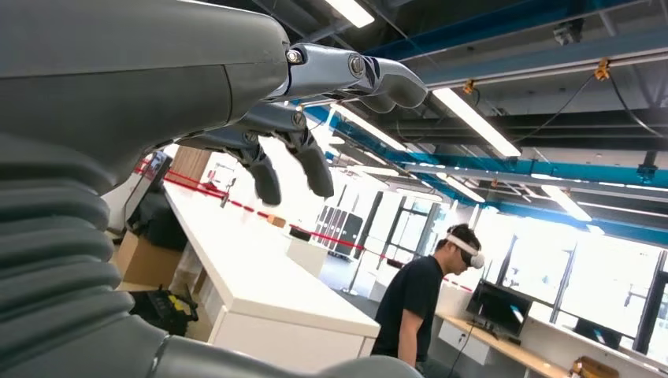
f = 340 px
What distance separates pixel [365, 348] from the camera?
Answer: Approximately 413 millimetres.
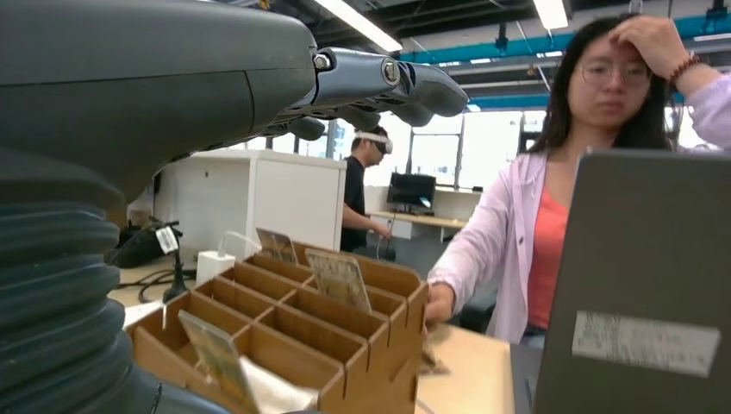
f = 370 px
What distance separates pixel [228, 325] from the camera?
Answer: Approximately 302 millimetres.
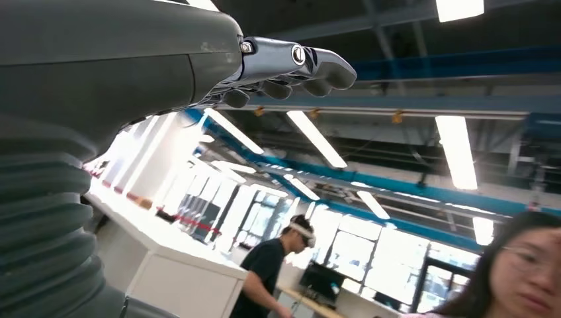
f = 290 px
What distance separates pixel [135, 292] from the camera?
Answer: Approximately 394 millimetres.
